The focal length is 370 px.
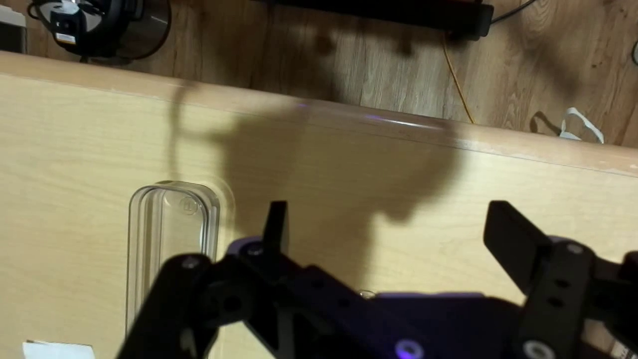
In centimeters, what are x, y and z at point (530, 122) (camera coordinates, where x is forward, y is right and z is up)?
(107.8, 61.5, 17.0)

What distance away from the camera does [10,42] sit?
119.4 cm

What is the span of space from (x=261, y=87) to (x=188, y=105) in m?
0.803

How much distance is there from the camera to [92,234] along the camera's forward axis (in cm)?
44.8

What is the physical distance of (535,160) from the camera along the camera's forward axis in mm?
363

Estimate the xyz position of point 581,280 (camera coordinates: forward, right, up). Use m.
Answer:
(0.095, 0.068, -0.026)

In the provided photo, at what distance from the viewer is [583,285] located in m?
0.092

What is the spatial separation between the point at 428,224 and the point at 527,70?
2.944 feet

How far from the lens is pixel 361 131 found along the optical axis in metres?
0.381

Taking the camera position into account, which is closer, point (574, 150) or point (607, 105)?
point (574, 150)

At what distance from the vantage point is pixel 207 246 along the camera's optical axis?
0.418m

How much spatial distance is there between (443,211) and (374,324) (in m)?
0.330

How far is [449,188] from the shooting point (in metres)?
0.379

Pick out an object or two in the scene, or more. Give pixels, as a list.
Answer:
- clear case [132,254]

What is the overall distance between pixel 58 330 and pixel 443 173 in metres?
0.526

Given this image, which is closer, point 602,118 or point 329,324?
point 329,324

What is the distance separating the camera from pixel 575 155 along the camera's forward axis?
14.08 inches

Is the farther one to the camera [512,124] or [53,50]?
[53,50]
